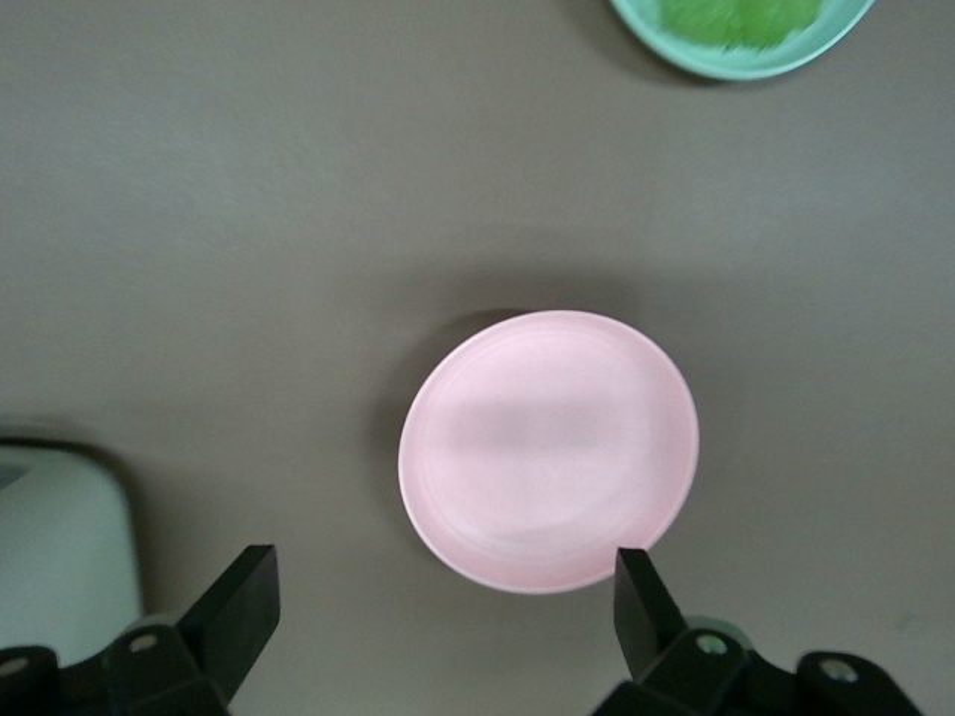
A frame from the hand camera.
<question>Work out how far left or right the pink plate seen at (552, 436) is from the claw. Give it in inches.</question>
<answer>Right by 2.3in</answer>
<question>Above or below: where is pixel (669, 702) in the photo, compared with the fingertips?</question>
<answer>Below</answer>
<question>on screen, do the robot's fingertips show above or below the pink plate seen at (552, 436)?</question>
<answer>Below</answer>
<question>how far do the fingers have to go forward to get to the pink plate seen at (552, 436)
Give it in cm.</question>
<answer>23.7cm</answer>
